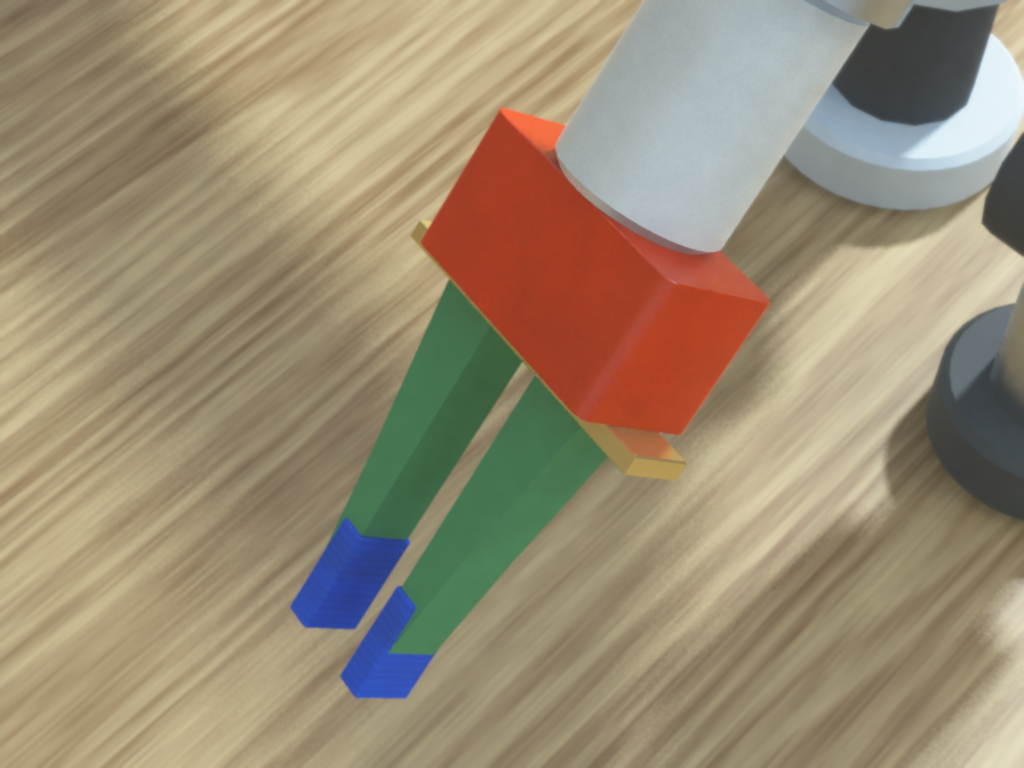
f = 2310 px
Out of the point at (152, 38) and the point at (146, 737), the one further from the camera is the point at (152, 38).
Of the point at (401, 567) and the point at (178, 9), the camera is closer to the point at (401, 567).
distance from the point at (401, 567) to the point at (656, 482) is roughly 12 centimetres
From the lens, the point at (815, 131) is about 109 centimetres away.
